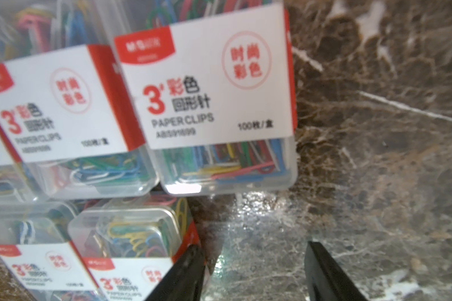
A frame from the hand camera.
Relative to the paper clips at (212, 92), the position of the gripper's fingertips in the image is lower.
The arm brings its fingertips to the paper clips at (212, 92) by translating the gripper 13mm to the left, 75mm up and 6mm back.
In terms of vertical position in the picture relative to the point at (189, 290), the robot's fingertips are further up.
